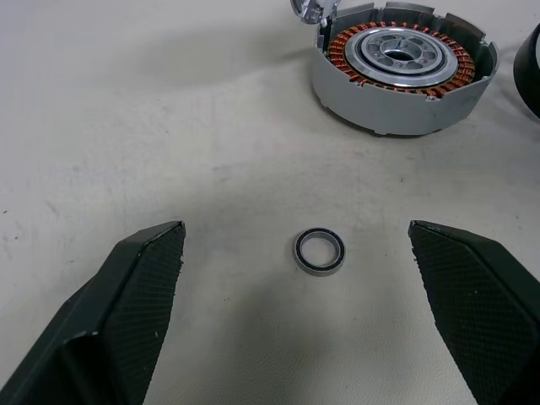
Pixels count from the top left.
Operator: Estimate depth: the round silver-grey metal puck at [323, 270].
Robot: Its depth is about 5 in.
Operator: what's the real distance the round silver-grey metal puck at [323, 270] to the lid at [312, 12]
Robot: I get 5 in.
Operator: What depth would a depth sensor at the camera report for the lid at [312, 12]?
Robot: I'd estimate 7 in.
